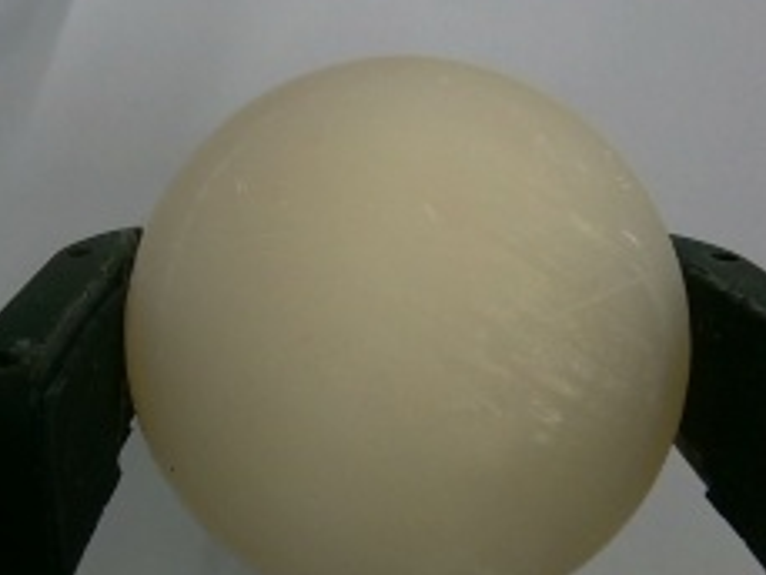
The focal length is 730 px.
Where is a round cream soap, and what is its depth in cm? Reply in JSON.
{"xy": [409, 305], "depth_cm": 7.2}
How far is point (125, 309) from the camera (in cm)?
8.4
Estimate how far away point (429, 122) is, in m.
0.076
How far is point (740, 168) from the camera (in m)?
0.150
